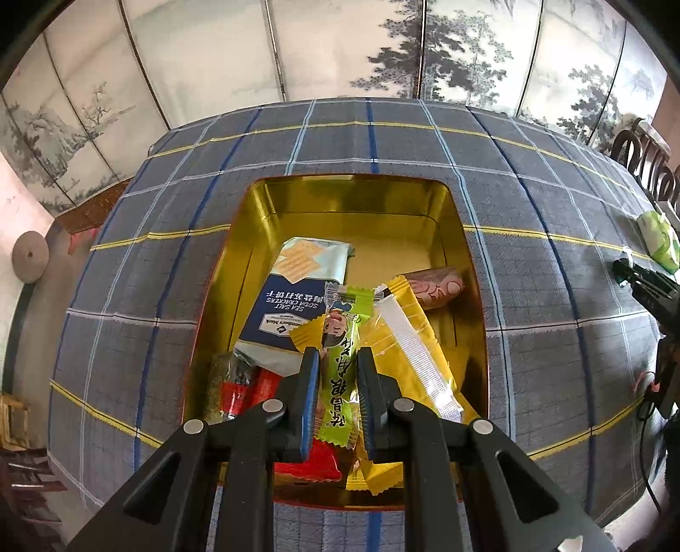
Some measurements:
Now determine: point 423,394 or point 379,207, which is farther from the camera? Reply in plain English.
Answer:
Point 379,207 is further away.
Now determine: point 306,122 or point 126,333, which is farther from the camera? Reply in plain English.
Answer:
Point 306,122 is further away.
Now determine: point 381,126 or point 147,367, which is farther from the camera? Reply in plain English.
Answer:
Point 381,126 is further away.
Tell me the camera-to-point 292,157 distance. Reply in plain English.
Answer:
Looks like 30.8 centimeters.
